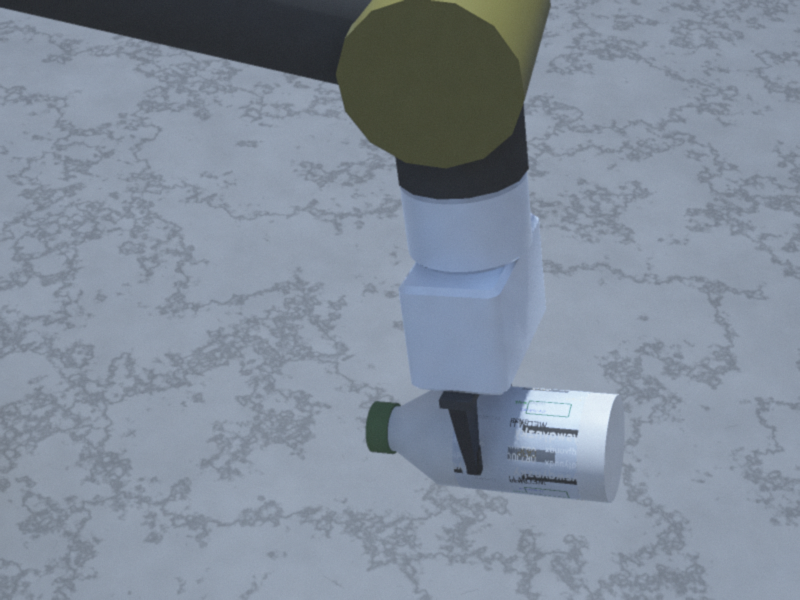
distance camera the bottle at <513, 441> That's 70.7 centimeters.
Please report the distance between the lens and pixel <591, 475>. 69.5 centimeters, roughly.
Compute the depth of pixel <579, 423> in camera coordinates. It's 69.9 centimeters away.
